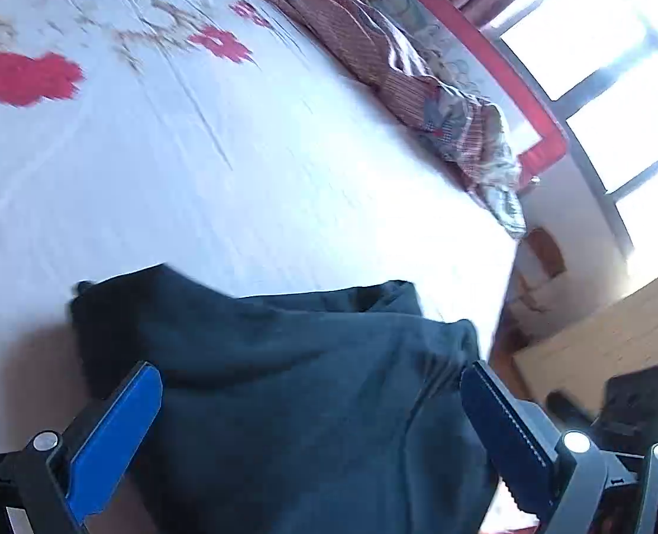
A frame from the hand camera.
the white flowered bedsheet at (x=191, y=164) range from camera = 10.7 inches
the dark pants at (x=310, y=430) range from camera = 6.5 inches
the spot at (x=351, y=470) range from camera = 6.9 inches
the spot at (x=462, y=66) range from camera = 50.5 inches
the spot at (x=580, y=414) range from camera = 7.0 inches
